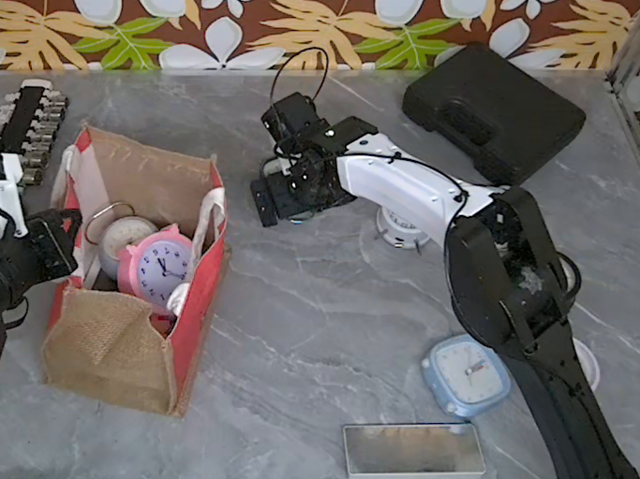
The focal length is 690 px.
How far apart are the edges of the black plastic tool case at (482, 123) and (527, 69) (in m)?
0.147
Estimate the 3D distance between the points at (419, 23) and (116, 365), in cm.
76.1
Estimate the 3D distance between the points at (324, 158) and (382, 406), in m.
0.340
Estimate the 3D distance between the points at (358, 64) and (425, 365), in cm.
57.4
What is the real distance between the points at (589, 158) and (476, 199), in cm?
58.7
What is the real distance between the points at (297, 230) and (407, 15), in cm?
42.7
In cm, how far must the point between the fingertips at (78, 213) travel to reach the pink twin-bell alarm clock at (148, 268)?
11.6
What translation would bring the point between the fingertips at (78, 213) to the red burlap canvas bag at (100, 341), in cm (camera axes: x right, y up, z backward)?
3.4, -13.8, 3.4
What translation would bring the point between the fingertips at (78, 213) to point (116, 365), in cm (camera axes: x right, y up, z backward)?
5.6, -15.7, 5.8
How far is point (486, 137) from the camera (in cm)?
107.7
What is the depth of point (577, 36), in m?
1.206
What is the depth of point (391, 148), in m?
0.747
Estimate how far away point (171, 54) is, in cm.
123.6
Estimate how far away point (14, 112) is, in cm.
114.5
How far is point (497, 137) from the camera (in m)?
1.070
